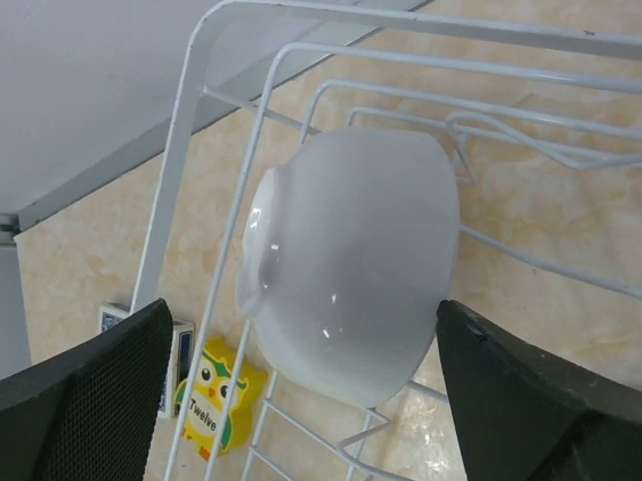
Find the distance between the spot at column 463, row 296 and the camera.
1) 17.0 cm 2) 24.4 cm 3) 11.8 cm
2
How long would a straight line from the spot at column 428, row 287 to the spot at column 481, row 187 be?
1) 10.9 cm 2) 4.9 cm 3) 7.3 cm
1
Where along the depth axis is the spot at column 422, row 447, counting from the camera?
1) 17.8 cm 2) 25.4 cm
2
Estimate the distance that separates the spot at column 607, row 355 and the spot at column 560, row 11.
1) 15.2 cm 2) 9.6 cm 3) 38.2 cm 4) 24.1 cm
1
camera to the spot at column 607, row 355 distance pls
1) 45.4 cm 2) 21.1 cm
2
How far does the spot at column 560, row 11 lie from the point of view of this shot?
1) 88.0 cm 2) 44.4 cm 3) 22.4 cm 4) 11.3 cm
3
